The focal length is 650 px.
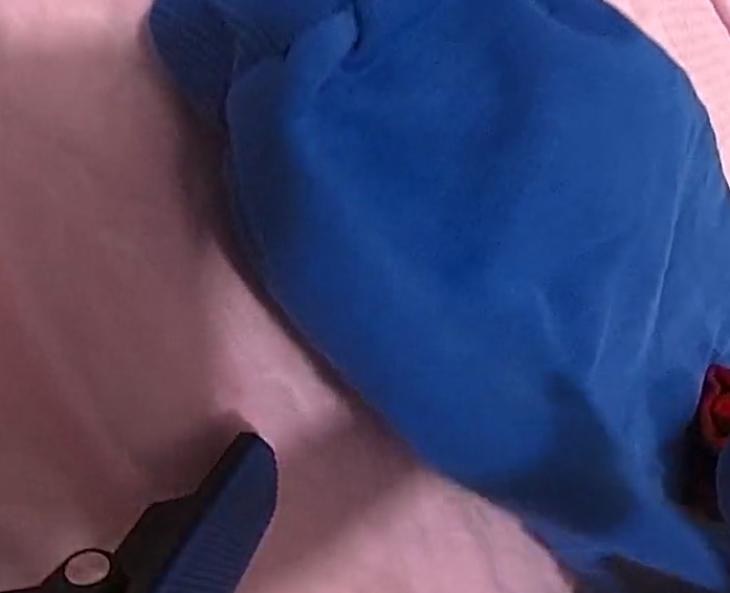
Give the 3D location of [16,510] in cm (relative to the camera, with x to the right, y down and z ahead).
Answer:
(-5.9, 3.5, 9.2)

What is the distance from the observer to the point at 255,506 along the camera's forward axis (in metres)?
0.104

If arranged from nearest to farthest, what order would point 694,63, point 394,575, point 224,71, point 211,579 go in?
point 211,579 < point 224,71 < point 394,575 < point 694,63

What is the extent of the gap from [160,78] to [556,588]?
0.568ft

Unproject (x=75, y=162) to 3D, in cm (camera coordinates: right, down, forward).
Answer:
(-5.5, -2.4, 11.1)

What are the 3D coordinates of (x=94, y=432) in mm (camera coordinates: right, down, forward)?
(-48, 24, 105)

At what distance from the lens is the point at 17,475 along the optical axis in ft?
0.307

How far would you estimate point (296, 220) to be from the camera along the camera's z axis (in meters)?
0.103

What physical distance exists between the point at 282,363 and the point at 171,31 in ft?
0.230

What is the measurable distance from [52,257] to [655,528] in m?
0.145

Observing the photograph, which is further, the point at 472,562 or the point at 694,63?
the point at 694,63

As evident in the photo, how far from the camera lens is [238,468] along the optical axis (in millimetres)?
101

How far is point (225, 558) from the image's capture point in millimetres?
92

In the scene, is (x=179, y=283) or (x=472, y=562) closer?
(x=179, y=283)

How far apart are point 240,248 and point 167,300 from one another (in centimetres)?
2.0

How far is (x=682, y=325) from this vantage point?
20.4cm

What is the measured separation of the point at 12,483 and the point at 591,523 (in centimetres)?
12.1

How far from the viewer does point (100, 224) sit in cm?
11.3

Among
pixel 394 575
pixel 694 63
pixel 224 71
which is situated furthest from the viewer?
pixel 694 63

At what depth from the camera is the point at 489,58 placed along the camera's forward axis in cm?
11.3

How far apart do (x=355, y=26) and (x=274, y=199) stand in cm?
3.3

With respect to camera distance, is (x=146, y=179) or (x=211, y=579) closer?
(x=211, y=579)

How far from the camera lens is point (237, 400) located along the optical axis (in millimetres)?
125
